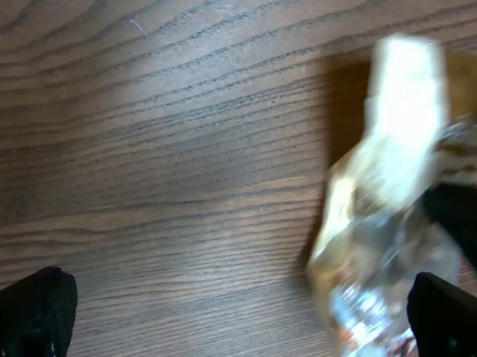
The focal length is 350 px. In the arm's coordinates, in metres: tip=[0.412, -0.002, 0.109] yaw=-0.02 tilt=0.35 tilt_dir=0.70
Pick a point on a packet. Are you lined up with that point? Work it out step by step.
Packet: at (437, 89)
Where the gripper would land: (183, 179)
Error right in the picture ~ 0.147 m
Error up in the picture ~ 0.052 m
Picture right, in the arm's axes = (cos(yaw), sin(yaw)) = (cos(-0.02), sin(-0.02)) = (1.000, -0.020)
Picture up, in the arm's axes = (-sin(yaw), cos(yaw)) = (0.020, 1.000)
Move = error right * picture right + error up * picture up = 0.147 * (1.000, -0.020) + 0.052 * (0.020, 1.000) = (0.148, 0.049) m
Goal = tip + move = (0.412, -0.002) + (0.148, 0.049) = (0.560, 0.047) m
Length of the move = sqrt(0.148**2 + 0.049**2) = 0.156 m
Lined up (within 0.02 m)? 0.156 >= 0.02, so no
